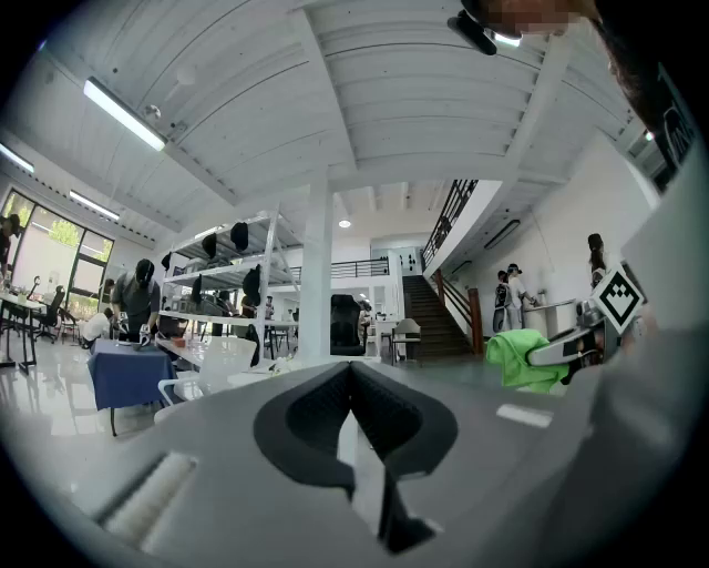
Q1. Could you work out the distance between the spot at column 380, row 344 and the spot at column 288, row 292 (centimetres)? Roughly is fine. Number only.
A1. 445

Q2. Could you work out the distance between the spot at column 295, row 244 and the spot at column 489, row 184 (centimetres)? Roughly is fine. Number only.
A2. 294

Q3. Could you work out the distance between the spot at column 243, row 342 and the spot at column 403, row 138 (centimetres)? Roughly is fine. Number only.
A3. 243

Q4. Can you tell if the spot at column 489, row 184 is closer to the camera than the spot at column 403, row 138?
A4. no

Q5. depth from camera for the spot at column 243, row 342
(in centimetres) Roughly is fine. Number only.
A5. 95

